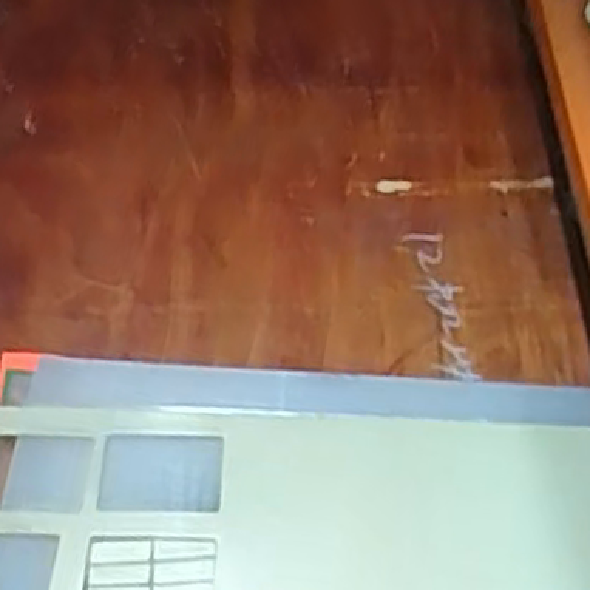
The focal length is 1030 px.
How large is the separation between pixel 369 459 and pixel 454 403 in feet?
0.16

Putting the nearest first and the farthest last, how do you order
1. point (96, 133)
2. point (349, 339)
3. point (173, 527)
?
point (173, 527), point (349, 339), point (96, 133)

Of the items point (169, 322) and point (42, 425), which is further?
point (169, 322)

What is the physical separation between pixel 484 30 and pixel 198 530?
412mm

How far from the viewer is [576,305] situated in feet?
1.91

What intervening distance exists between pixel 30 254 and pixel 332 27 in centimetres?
26.5

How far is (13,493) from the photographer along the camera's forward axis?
1.568 ft

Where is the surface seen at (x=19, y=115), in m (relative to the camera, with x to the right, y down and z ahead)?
(-0.178, -0.116, 0.656)

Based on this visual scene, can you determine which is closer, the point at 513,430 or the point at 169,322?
the point at 513,430

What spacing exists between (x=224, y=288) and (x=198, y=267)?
0.02m

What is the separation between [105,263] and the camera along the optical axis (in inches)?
23.54

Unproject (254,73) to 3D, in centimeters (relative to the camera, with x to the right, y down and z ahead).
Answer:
(-2.8, -15.0, 68.4)

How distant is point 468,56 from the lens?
2.272 feet

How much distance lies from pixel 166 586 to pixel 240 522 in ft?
0.14

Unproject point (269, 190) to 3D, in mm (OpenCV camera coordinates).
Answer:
(-16, -64, 623)

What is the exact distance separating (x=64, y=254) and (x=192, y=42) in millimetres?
194

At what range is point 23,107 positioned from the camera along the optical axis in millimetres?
663

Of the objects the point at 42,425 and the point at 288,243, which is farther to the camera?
the point at 288,243

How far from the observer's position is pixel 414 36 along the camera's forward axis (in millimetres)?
701

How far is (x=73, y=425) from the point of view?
498mm

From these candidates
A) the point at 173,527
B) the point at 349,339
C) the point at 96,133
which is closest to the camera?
the point at 173,527

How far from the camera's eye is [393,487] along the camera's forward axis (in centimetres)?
48.5

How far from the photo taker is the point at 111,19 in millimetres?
719
